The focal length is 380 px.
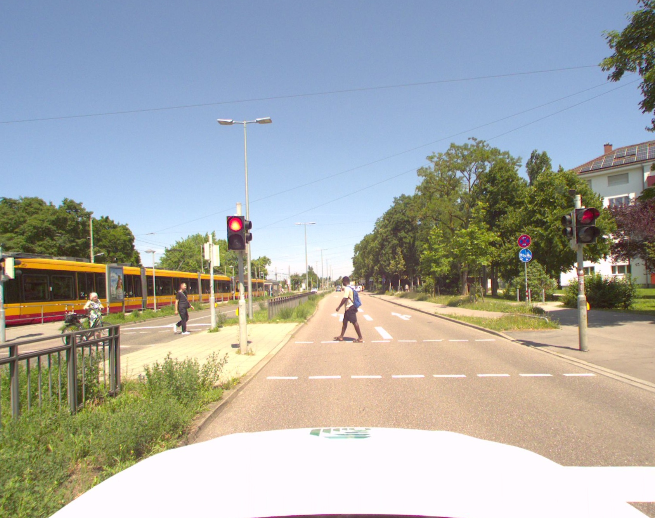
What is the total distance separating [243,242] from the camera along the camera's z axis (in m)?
8.26

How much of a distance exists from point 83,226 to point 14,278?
49.5m

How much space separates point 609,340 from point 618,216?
93.5 ft

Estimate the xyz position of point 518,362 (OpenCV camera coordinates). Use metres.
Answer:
(3.69, 1.97, 7.05)

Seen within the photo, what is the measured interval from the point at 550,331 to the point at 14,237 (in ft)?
213

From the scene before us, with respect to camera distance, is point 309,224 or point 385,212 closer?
point 309,224

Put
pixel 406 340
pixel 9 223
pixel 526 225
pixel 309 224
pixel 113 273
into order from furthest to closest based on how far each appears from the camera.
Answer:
pixel 9 223, pixel 309 224, pixel 526 225, pixel 113 273, pixel 406 340

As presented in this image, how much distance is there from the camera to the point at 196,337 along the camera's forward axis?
11.6m

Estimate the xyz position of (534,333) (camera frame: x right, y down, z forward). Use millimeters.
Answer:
(5866, 2098, 10384)

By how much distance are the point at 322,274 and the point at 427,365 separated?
6477 cm

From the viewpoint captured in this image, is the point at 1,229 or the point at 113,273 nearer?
the point at 113,273

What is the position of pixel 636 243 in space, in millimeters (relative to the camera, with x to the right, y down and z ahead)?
(26539, -1243, 31829)

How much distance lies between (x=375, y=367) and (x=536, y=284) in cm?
2368

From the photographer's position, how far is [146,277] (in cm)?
2856

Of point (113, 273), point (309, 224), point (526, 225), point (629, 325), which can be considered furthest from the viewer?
point (309, 224)

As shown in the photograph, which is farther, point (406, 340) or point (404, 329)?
point (404, 329)

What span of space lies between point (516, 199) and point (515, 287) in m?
12.7

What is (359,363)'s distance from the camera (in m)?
7.11

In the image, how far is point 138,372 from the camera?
6.31m

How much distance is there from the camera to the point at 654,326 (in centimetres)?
1037

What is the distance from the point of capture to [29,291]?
1809 centimetres

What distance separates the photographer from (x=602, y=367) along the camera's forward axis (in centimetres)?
647

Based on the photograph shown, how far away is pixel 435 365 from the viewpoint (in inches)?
270
